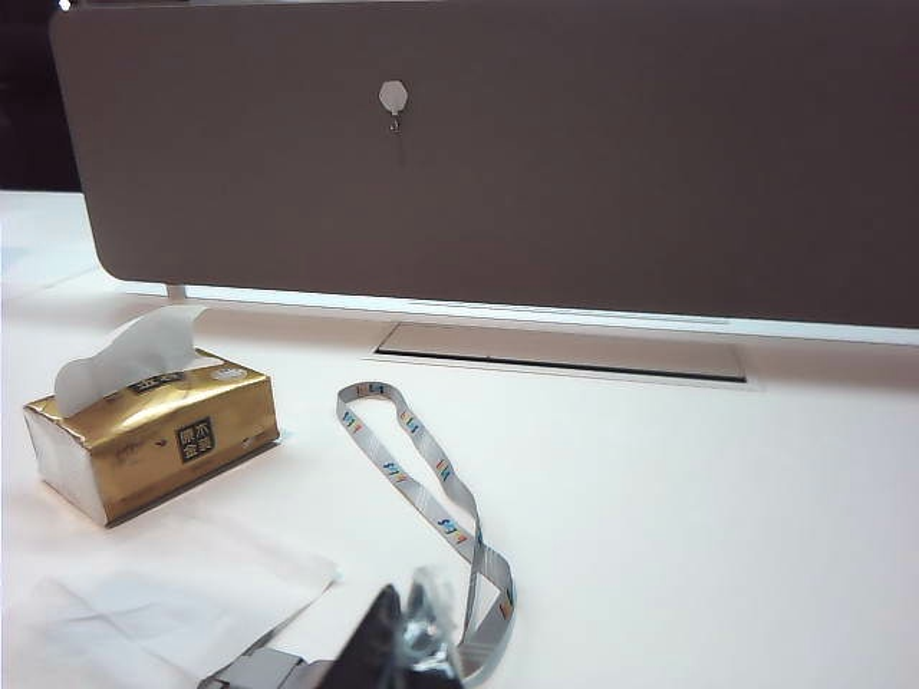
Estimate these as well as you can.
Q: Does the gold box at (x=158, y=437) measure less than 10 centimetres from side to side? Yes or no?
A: Yes.
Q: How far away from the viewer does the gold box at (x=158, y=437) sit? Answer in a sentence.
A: The estimated depth of the gold box at (x=158, y=437) from the camera is 43.4 centimetres.
